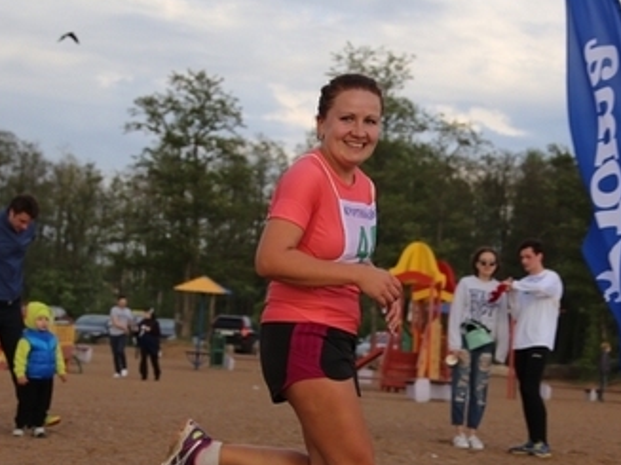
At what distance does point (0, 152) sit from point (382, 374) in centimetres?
5465

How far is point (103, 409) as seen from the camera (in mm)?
16318

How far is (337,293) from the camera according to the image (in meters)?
4.59

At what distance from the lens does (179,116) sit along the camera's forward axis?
57.3m

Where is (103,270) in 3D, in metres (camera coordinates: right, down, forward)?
(-11.07, 2.04, 73.98)

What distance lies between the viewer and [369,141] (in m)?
4.72

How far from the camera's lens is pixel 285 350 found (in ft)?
14.9

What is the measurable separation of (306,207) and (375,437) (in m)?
9.23

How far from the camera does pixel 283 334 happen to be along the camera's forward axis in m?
4.55

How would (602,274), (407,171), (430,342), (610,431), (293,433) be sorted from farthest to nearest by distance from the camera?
1. (407,171)
2. (430,342)
3. (610,431)
4. (293,433)
5. (602,274)

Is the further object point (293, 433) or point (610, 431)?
point (610, 431)

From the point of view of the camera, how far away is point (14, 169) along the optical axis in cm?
7760

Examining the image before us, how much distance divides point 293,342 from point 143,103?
53695 millimetres

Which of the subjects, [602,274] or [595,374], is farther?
[595,374]

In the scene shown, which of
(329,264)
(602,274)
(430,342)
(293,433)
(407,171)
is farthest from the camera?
(407,171)

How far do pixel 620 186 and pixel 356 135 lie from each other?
3307 millimetres

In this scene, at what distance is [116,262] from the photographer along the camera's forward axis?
6416 centimetres

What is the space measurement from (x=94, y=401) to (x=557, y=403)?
40.5 feet

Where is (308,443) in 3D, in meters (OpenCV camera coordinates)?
(-0.01, 0.71, 4.65)

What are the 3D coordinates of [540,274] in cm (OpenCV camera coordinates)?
(196, 36, 1168)

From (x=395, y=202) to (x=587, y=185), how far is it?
153ft

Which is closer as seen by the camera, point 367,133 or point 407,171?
point 367,133

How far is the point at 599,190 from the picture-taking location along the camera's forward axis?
7644 millimetres
